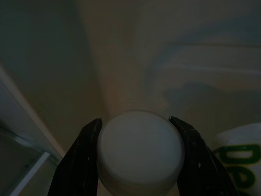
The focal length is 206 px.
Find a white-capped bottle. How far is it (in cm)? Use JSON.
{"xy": [139, 153], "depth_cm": 7.8}
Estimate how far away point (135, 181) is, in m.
0.072
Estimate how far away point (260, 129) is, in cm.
8.1
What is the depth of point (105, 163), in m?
0.077
